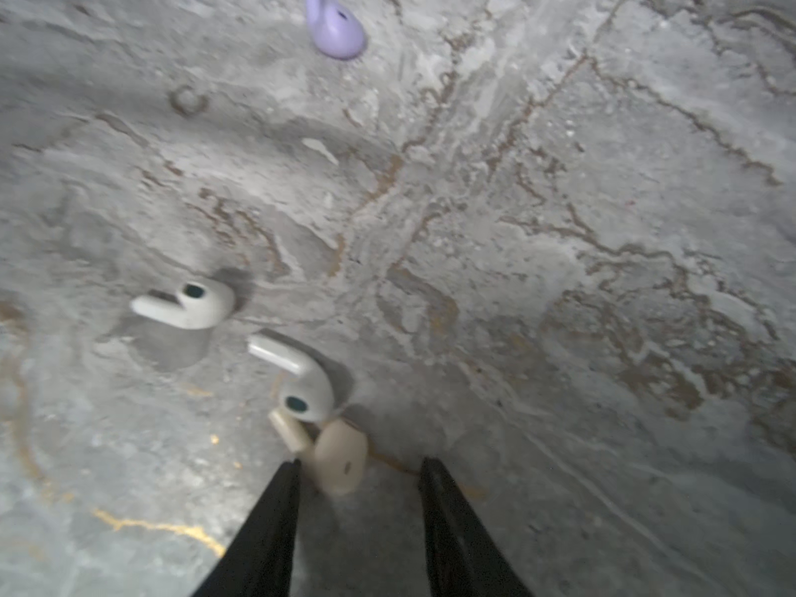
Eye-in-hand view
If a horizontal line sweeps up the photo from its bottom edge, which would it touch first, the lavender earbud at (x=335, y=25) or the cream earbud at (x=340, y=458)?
The cream earbud
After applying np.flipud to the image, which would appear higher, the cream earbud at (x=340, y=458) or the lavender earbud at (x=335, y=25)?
The cream earbud
